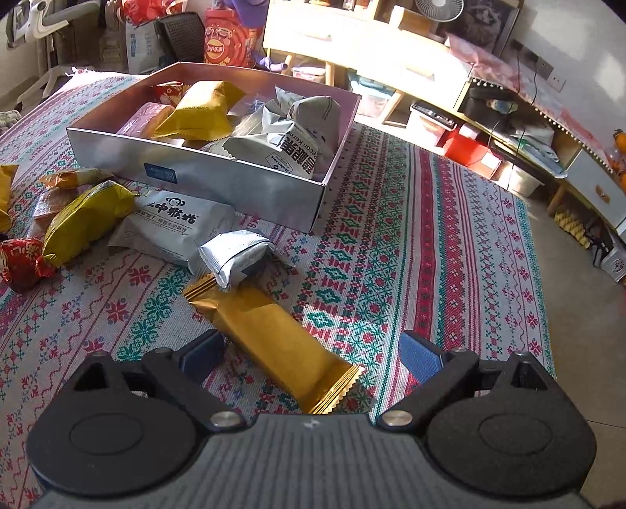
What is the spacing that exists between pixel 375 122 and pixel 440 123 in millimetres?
260

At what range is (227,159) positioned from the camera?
0.172 meters

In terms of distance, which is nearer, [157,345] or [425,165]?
[157,345]

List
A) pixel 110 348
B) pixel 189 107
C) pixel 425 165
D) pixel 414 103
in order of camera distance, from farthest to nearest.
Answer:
pixel 414 103, pixel 425 165, pixel 189 107, pixel 110 348

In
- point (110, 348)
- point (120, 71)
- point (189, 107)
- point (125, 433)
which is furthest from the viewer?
point (120, 71)

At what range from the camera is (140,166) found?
0.192 m

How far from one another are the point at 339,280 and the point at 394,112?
1.085m

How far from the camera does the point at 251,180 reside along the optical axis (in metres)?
0.182

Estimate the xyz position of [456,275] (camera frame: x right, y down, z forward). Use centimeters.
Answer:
(11.9, 0.7, 21.6)

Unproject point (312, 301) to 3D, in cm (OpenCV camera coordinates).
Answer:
(0.1, 2.1, 17.9)

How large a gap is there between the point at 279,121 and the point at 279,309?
13.7 cm

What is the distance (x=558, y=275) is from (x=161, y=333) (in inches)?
47.22

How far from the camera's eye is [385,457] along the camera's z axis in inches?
1.75

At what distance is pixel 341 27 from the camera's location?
0.759 meters

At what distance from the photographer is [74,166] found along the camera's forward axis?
213 mm

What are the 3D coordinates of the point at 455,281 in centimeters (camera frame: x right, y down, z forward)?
(11.5, 1.2, 21.2)

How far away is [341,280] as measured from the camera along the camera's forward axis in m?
0.191

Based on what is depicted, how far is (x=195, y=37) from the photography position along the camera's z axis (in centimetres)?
101.4

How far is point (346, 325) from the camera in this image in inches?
6.83

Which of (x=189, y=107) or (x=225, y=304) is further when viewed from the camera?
(x=189, y=107)

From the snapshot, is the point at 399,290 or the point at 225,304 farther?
the point at 399,290

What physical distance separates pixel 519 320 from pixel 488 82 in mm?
944

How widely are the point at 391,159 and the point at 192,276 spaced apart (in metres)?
0.236
